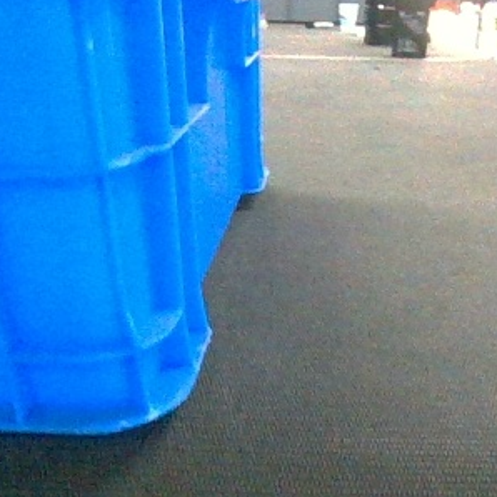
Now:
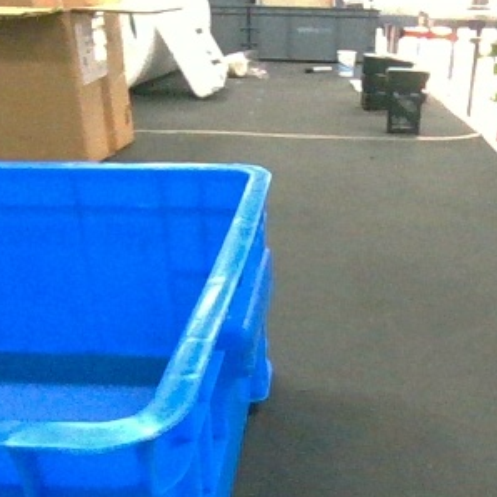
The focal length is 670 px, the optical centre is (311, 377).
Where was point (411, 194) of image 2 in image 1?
[420, 89]
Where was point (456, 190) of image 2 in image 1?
[466, 87]
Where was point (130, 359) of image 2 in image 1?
hidden
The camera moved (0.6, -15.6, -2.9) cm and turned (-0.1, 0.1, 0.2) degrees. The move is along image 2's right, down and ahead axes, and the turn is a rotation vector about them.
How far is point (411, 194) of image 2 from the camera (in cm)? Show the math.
In image 1: (420, 89)
Lens distortion: small
Corrected for the turn = (420, 89) rotated by (0.1, -0.1, -0.2) degrees = (418, 87)
Disparity in y = 87 − 194 = -107 px
Pixels from centre = 87 − 377 = -290 px
Depth = (focal length × move down − pixels from centre × move ahead) ÷ disparity = (670 × (-15.6) − (-290) × (-2.9)) ÷ (-107) = (-10452 − 841) ÷ (-107) = -11293 ÷ (-107) = 105.5 cm
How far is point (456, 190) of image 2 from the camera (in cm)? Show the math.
In image 1: (466, 87)
Lens distortion: small
Corrected for the turn = (466, 87) rotated by (0.1, -0.1, -0.2) degrees = (464, 85)
Disparity in y = 85 − 190 = -105 px
Pixels from centre = 85 − 377 = -292 px
Depth = (focal length × move down − pixels from centre × move ahead) ÷ disparity = (670 × (-15.6) − (-292) × (-2.9)) ÷ (-105) = (-10452 − 846.8) ÷ (-105) = -11298.8 ÷ (-105) = 107.6 cm
